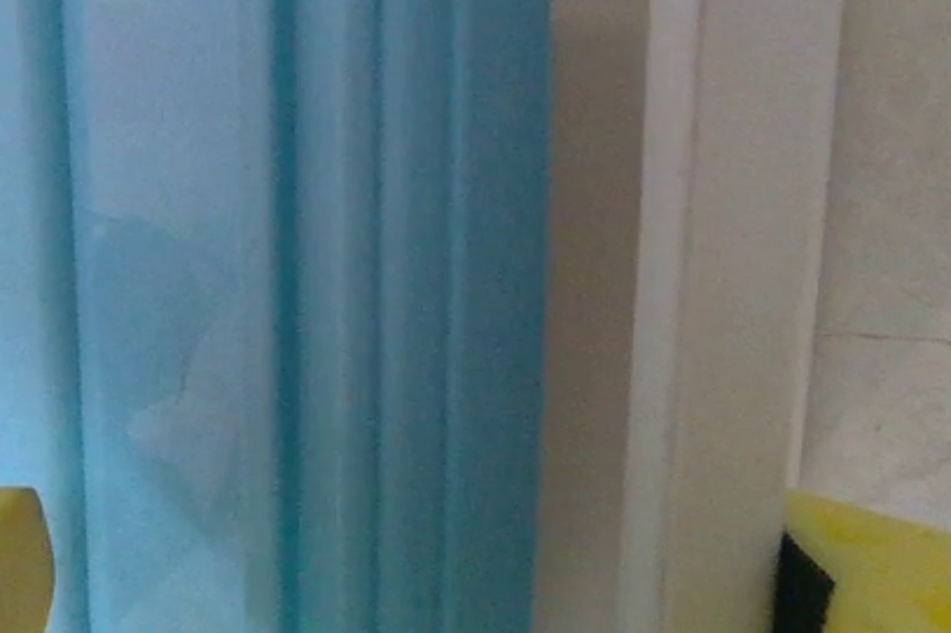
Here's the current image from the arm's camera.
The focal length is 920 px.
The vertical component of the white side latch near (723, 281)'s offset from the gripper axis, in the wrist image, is 33 mm up.
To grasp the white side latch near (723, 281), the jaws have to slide right.
